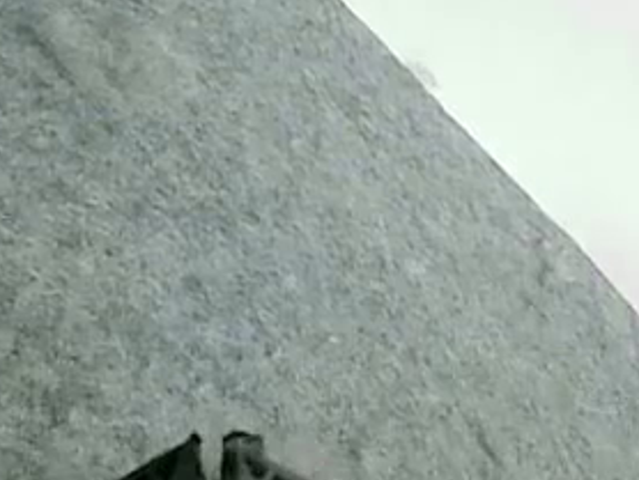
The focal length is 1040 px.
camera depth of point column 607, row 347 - 447 mm.
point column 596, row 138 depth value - 451 mm.
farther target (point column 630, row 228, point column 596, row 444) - Point column 630, row 228.
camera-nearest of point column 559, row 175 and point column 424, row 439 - Point column 424, row 439.
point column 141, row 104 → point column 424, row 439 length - 132 mm.
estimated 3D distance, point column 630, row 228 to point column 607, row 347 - 57 mm.
